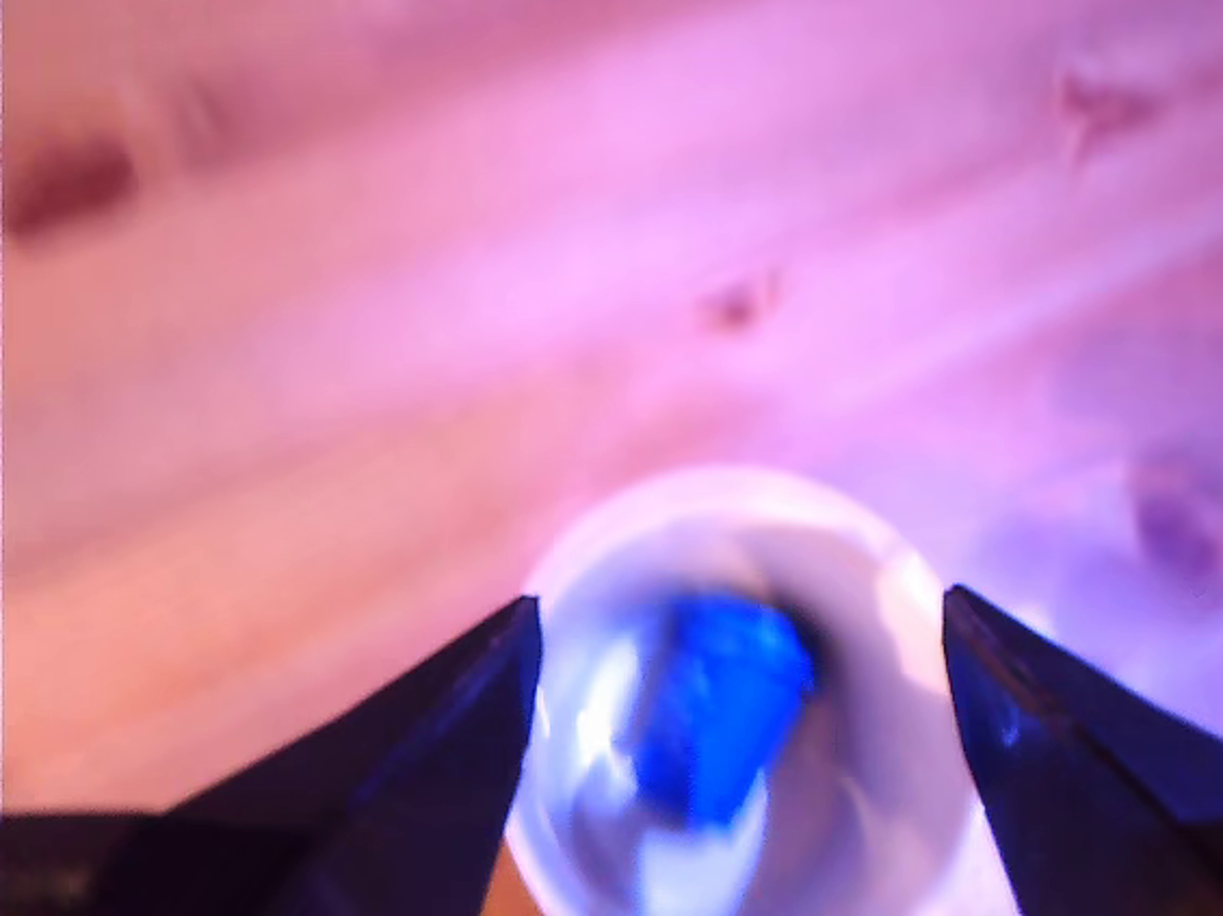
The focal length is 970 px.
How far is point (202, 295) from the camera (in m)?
0.271
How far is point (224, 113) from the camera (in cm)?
29.5
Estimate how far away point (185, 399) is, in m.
0.259
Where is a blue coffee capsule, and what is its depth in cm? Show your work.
Position in the image: (724, 709)
Edges: (695, 828), (753, 602)
Size in pixels = √((753 − 695)² + (828 − 602)²) = 233 px
Physical size ≈ 4.7 cm
Depth = focal length × physical size / size in pixels = 970 × 4.7 / 233 = 19.6 cm
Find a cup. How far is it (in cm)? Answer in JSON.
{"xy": [737, 496], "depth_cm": 17.7}
